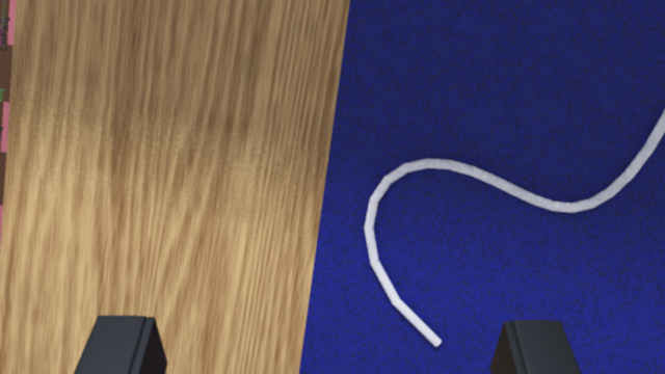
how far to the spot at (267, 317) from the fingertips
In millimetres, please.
300 millimetres
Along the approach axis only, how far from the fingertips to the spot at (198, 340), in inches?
7.1 inches
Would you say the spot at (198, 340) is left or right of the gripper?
left
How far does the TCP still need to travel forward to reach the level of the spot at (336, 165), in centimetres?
23.0 centimetres
